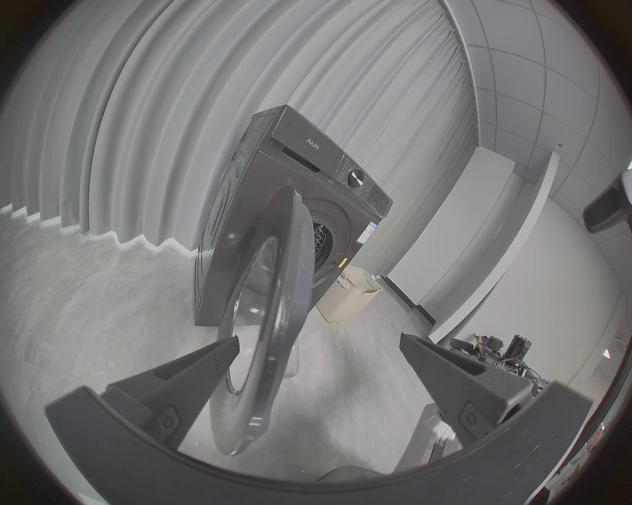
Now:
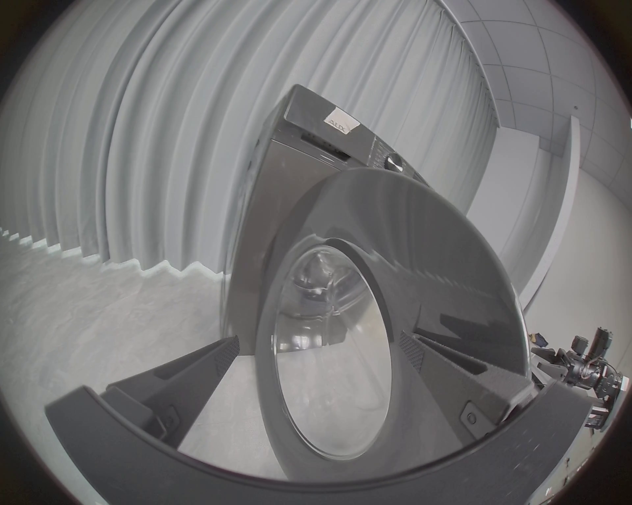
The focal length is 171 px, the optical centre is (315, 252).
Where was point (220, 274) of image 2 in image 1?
[194, 252]
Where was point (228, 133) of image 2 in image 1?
[217, 121]
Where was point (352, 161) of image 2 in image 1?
[321, 173]
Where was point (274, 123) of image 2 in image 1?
[262, 137]
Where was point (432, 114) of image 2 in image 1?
[412, 127]
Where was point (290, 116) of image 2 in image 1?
[276, 134]
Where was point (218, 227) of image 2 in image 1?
[196, 208]
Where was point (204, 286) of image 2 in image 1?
[179, 262]
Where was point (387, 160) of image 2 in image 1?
[351, 174]
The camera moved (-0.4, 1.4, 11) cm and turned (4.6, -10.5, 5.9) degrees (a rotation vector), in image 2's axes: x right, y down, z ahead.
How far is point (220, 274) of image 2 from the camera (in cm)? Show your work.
Match in image 1: (194, 252)
Lens distortion: too large to triangulate
Estimated depth ~ 89.4 cm
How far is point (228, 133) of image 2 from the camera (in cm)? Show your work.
Match in image 1: (217, 121)
Lens distortion: too large to triangulate
Estimated depth ~ 61.6 cm
